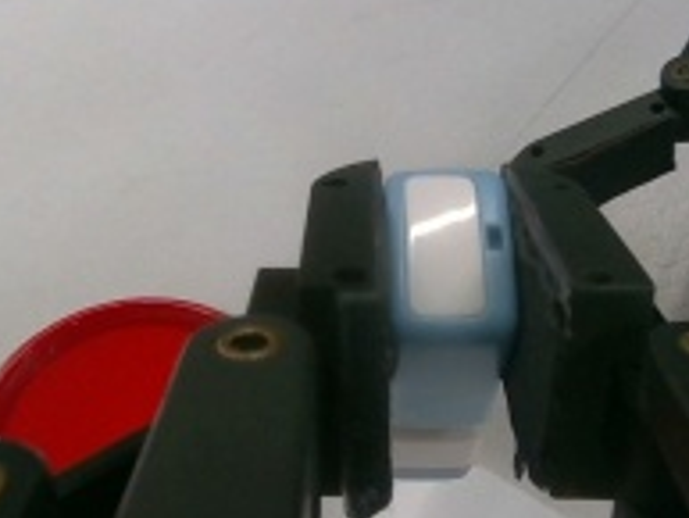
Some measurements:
**Give a pixel on the blue-and-white block, and its distance along the optical axis in millimetres.**
<444, 280>, 103 millimeters

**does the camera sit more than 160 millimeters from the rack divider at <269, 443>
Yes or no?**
I can't spot any rack divider.

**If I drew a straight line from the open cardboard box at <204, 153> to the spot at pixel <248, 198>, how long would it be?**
I don't see any open cardboard box in this image.

